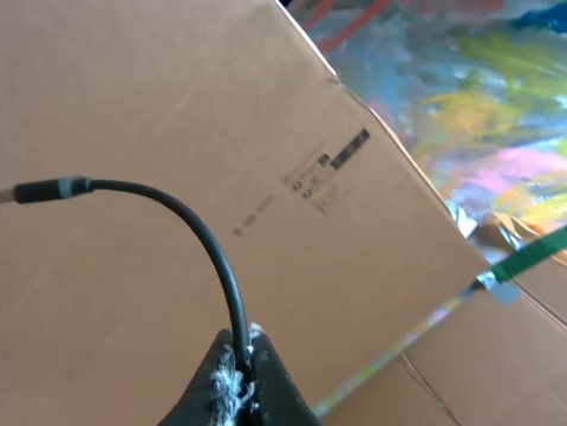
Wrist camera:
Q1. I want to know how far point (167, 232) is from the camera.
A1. About 18.8 in.

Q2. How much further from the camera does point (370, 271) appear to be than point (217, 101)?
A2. Close to 12.6 in.

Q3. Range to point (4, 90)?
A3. I'd say 12.0 in.

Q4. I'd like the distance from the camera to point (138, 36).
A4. About 13.0 in.

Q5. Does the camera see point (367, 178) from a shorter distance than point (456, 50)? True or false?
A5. true

